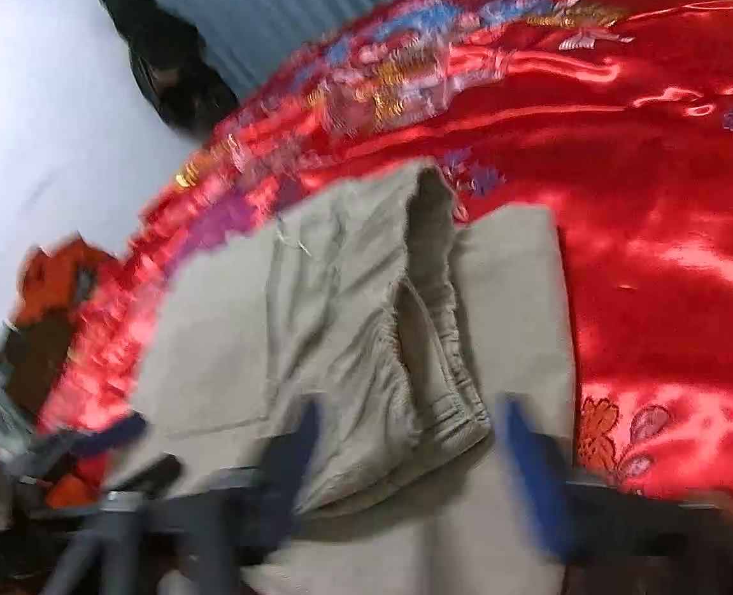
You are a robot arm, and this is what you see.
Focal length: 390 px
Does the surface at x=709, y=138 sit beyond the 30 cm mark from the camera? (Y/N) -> N
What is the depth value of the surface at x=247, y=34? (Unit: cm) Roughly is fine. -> 216 cm
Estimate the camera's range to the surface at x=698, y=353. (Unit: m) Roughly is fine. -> 0.12 m
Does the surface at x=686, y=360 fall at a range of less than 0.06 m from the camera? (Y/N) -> N
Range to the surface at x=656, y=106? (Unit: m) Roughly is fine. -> 0.20 m
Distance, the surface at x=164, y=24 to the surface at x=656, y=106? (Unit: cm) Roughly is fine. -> 300 cm
